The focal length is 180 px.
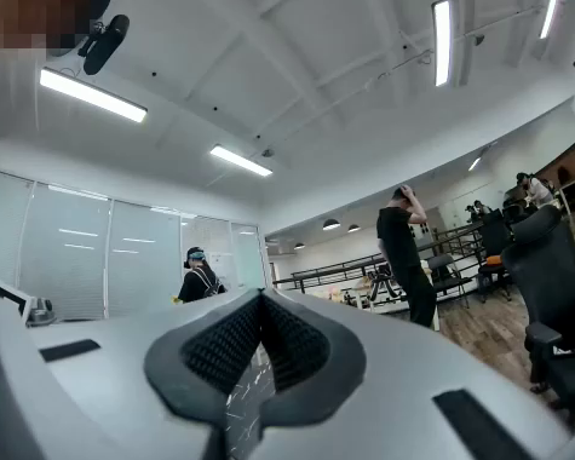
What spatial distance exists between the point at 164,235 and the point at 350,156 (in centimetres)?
373.3

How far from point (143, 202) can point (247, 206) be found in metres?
2.38

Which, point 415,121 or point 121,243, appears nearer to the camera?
point 121,243

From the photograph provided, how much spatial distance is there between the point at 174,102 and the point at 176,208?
1.73 metres

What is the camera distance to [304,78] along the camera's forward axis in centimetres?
218.4

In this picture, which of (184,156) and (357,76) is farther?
(184,156)

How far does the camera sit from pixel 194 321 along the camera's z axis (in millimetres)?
66

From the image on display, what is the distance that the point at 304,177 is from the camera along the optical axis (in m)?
4.04

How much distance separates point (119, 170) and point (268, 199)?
3.30m

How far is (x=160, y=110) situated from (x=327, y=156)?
10.875ft

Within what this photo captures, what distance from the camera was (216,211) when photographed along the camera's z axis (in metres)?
3.46

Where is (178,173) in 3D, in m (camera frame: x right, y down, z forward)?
(-2.046, -1.023, 2.936)

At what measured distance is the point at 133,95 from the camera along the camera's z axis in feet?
5.11

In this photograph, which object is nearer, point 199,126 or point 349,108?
point 199,126

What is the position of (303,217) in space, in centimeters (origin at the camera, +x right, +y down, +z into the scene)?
(34.8, -27.6, 401.4)

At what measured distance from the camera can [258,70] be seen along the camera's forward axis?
77.49 inches

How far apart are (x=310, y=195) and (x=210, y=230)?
2228 millimetres

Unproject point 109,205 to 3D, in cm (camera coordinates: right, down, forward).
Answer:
(-245.3, -25.8, 182.3)

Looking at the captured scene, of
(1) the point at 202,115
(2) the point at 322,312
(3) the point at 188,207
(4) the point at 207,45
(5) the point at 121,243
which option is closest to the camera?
(2) the point at 322,312

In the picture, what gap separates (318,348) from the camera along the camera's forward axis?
0.07 m

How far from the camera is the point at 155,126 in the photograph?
2.18m

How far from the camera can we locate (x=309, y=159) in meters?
3.97

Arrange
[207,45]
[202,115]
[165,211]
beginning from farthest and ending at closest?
[165,211] → [202,115] → [207,45]
